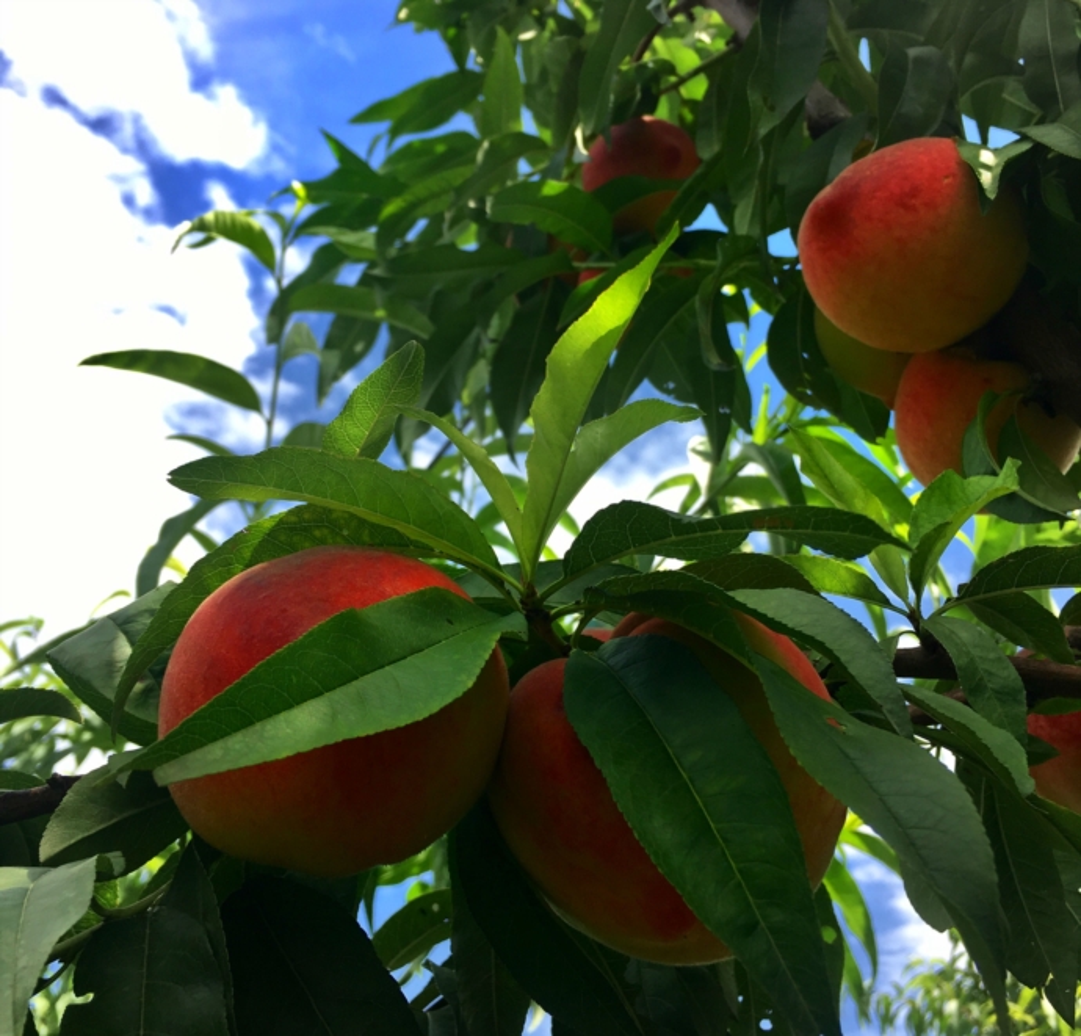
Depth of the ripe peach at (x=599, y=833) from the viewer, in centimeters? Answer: Roughly 33.4 centimeters
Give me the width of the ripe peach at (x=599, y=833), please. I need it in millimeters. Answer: Roughly 72 millimeters
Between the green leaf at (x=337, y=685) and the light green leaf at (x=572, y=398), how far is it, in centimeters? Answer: Roughly 9.0 centimeters
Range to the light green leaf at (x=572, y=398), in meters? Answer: Roughly 0.347 meters
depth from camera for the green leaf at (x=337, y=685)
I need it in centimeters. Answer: Roughly 29.3 centimeters
